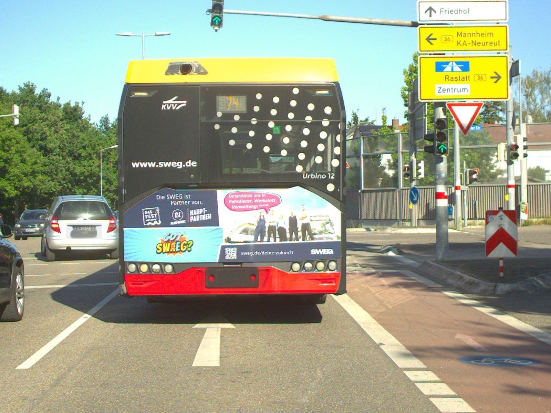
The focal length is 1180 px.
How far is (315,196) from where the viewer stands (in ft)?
42.0

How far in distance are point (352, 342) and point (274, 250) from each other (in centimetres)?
133

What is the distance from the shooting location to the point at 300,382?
961 centimetres

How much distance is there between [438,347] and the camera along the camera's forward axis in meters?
11.9

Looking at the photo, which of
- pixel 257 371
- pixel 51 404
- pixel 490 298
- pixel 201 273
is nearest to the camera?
pixel 51 404

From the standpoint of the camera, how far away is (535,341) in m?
12.4

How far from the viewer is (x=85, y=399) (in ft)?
28.7

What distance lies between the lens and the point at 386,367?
10.5 meters

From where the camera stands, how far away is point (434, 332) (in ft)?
43.3

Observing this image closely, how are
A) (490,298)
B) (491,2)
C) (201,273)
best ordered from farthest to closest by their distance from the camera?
(491,2), (490,298), (201,273)

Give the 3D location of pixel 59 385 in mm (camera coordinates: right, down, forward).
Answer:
(-1728, 1421, 9411)

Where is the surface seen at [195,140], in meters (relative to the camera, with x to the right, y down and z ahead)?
(-0.86, -0.71, 12.74)

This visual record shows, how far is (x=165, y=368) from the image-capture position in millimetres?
10466

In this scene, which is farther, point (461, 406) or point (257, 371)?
point (257, 371)

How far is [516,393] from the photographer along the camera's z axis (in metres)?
9.23

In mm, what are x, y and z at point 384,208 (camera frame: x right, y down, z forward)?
(6360, 86, 68614)

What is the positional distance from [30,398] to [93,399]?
0.48 meters

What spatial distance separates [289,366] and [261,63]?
12.2 feet

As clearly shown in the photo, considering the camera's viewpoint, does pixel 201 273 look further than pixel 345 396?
Yes

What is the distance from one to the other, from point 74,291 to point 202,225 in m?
6.65

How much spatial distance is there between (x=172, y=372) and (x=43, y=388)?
1.28m

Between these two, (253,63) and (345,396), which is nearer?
(345,396)

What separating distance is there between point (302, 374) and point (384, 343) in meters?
2.18
